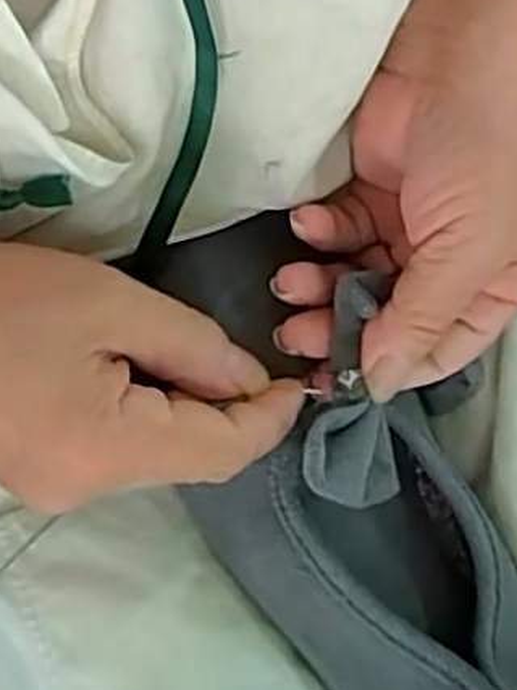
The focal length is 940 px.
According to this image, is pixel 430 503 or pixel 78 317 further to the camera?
pixel 430 503

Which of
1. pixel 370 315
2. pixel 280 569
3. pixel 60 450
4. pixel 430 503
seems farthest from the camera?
pixel 430 503

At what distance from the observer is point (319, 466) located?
293 millimetres

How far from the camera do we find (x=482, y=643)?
1.116 ft

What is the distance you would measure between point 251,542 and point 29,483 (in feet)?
0.293

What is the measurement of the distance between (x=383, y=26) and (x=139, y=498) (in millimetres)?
189

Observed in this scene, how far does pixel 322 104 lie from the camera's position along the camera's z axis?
282mm

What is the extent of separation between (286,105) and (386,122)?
0.038 metres

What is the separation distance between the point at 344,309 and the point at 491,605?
124 mm

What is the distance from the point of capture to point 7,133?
10.24 inches

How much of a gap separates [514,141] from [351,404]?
98mm

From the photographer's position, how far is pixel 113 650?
1.084 feet

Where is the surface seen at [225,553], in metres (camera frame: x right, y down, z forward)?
(-0.011, 0.073, 0.341)

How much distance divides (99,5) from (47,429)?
114 millimetres

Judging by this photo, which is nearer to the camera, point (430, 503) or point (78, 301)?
point (78, 301)

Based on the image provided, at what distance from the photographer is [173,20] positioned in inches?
10.11

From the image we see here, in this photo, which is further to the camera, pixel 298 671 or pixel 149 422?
pixel 298 671

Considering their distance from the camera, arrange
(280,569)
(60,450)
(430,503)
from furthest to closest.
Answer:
(430,503)
(280,569)
(60,450)

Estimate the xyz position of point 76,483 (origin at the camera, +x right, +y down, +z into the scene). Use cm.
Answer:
(-5.1, 3.9, 27.5)

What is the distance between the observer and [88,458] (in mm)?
269

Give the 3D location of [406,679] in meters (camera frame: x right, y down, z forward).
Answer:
(0.051, 0.114, 0.329)

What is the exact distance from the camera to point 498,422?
353mm

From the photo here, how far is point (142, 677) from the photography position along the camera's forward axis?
0.328m
